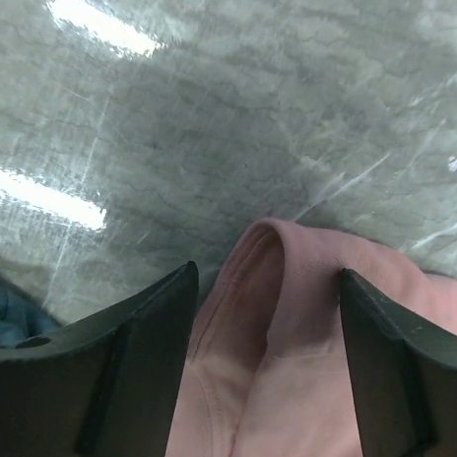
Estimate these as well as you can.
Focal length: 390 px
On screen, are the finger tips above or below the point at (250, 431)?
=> In the picture, the finger tips are above the point at (250, 431).
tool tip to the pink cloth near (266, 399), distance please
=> Close to 5.6 cm.
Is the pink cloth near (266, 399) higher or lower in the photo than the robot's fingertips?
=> In the photo, the pink cloth near (266, 399) appears lower than the robot's fingertips.
